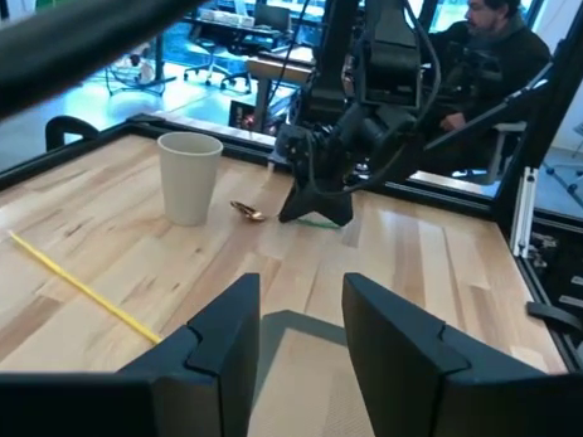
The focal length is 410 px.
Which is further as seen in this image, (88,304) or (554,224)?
(554,224)

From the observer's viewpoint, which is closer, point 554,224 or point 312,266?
point 312,266

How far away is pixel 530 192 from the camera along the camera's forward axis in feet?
2.28

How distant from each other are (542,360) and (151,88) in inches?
184.58

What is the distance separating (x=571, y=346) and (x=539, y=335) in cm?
3.2

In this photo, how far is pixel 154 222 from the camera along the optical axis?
0.56 meters

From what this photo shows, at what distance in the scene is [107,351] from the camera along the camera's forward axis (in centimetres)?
35.9

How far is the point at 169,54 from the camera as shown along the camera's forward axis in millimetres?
4686

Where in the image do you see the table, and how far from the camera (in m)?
(403, 263), 0.577 m

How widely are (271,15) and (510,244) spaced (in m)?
4.21

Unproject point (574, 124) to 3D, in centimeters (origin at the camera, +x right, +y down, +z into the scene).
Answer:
(266.7, -89.2, 399.1)

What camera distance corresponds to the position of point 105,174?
0.66 meters

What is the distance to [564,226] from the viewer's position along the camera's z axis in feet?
2.44

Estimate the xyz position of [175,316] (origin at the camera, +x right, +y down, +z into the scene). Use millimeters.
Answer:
(-119, 101, 410)

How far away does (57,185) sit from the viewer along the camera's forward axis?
1.962 feet

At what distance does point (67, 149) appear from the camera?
2.264 feet

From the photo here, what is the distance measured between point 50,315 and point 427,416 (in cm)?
41.2

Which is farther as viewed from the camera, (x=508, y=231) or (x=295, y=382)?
(x=508, y=231)
